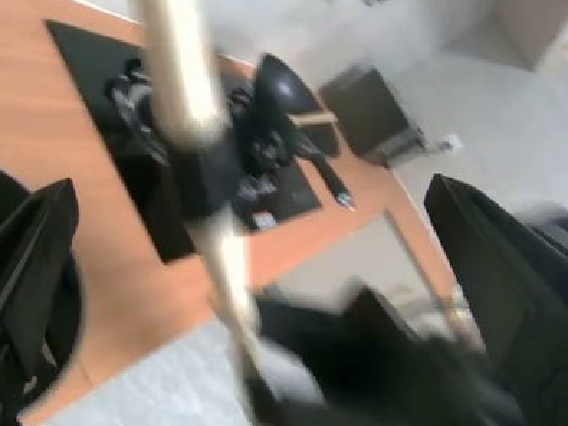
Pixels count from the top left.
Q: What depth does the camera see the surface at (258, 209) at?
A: About 84.2 cm.
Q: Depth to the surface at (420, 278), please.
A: It's roughly 155.8 cm from the lens.
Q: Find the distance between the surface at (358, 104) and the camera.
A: 161.2 cm, roughly.
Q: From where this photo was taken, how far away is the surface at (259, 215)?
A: I'd say 83.7 cm.
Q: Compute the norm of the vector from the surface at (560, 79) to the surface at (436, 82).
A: ~37.3 cm
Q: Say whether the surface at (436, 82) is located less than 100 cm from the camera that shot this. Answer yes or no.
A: no
